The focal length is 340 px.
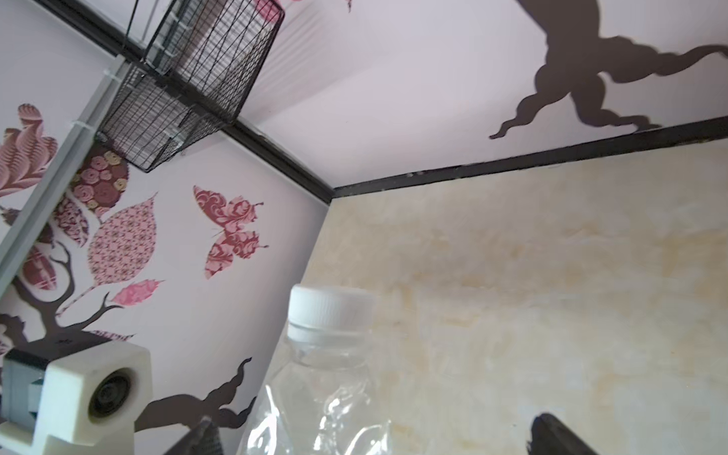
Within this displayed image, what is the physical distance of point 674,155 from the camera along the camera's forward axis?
0.34 metres

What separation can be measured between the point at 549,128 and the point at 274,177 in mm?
573

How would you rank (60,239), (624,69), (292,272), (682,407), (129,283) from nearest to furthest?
(682,407) < (624,69) < (60,239) < (129,283) < (292,272)

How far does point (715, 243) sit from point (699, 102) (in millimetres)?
152

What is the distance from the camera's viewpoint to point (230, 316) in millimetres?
725

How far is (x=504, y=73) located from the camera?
0.42 meters

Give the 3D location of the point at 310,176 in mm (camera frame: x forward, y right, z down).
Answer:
(827, -127, -113)

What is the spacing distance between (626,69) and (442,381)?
1.276 ft

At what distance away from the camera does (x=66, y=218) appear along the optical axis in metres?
0.56

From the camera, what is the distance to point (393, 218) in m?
0.62

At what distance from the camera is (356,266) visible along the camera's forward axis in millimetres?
642

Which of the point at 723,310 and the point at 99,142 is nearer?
the point at 723,310

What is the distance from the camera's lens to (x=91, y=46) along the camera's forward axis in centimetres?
58.7

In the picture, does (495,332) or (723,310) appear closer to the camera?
(723,310)

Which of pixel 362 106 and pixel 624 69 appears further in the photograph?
pixel 362 106

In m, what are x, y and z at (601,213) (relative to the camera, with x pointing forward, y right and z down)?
(0.371, 0.266, -0.014)

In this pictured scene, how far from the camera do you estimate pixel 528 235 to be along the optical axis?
0.42 metres

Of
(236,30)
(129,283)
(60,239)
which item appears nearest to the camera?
(236,30)

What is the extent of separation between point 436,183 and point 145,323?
58.0cm

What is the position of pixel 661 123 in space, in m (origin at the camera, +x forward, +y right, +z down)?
(0.378, 0.339, -0.110)

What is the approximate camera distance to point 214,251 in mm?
709

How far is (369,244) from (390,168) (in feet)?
0.50

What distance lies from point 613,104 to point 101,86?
0.75 m
